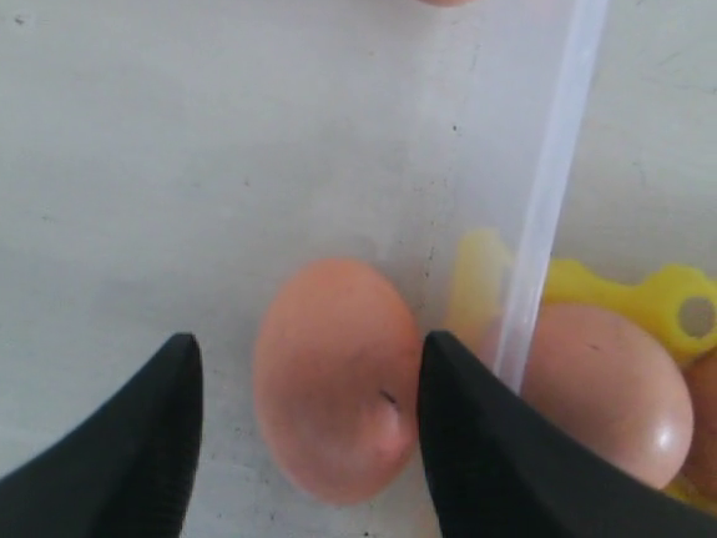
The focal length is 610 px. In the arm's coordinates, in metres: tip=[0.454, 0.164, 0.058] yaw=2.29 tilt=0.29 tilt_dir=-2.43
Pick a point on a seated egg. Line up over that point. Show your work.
Seated egg: pixel (605, 388)
Spot straight below the gripper: (312, 344)
Gap right in the picture ≈ 0.056 m
Gap up in the picture ≈ -0.001 m
Picture right, in the arm's axes = (cos(yaw), sin(yaw)) = (cos(2.29), sin(2.29)) = (-0.659, 0.752)
Picture up, in the arm's axes = (-sin(yaw), cos(yaw)) = (-0.752, -0.659)
Move = gap right * picture right + gap up * picture up = 0.056 * (-0.659, 0.752) + (-0.001) * (-0.752, -0.659) = (-0.036, 0.043) m
New position = tip + move = (0.454, 0.164) + (-0.036, 0.043) = (0.418, 0.207) m
Length of the move = sqrt((-0.036)^2 + 0.043^2) = 0.056 m
Lined up before moving (within 0.02 m)? 0.056 >= 0.02, so no
